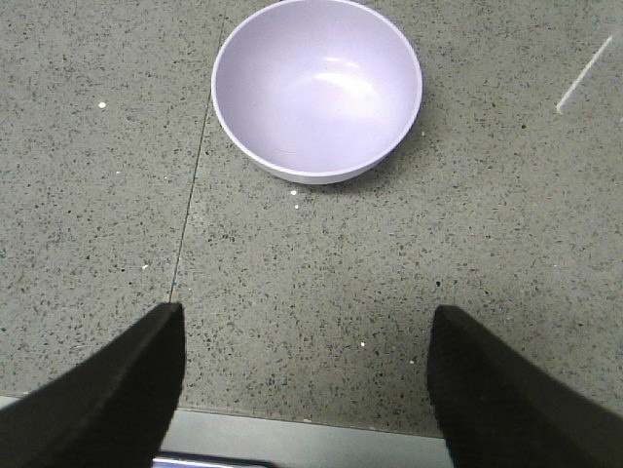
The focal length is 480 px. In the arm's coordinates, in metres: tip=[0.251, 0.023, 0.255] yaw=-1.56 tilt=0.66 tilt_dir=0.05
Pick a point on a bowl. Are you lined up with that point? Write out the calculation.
Bowl: at (316, 78)
Where the gripper would land if it went straight down: (313, 354)
Offset right in the image ≈ 0.001 m
Offset up in the image ≈ 0.197 m
Image right, in the arm's axes = (cos(yaw), sin(yaw)) = (cos(-1.56), sin(-1.56)) = (0.011, -1.000)
Image up, in the arm's axes = (-sin(yaw), cos(yaw)) = (1.000, 0.011)
Move = offset right × image right + offset up × image up = 0.001 × (0.011, -1.000) + 0.197 × (1.000, 0.011) = (0.197, 0.001) m
Goal = tip + move = (0.251, 0.023) + (0.197, 0.001) = (0.448, 0.024) m
Distance to move = √(0.197² + 0.001²) = 0.197 m
Lined up (within 0.02 m)? 0.197 ≥ 0.02, so no
